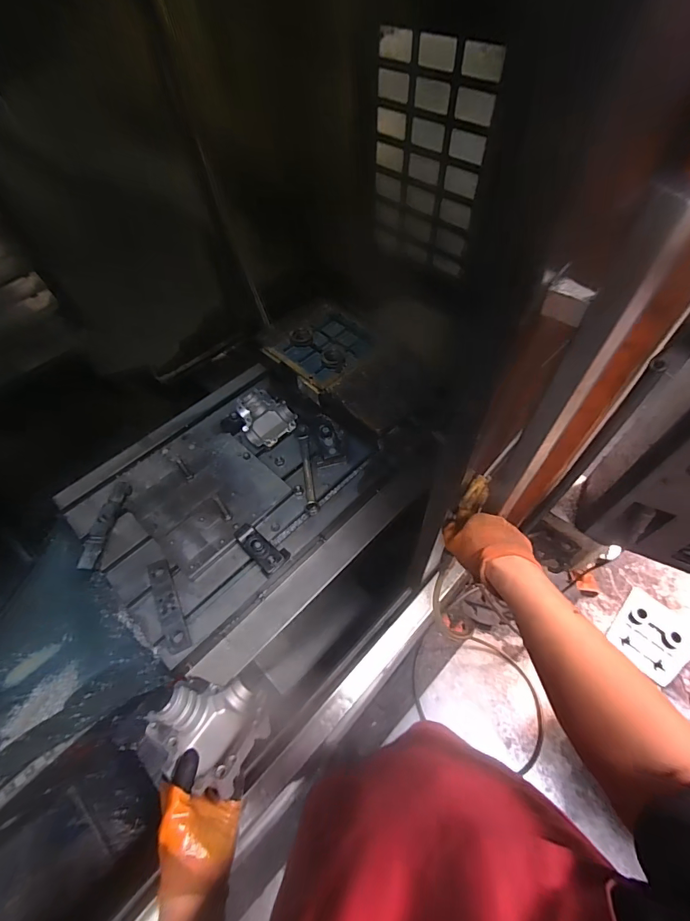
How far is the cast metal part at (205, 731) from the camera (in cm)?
56.0
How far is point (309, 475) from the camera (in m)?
1.032
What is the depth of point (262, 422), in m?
1.055
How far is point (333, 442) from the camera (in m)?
1.028
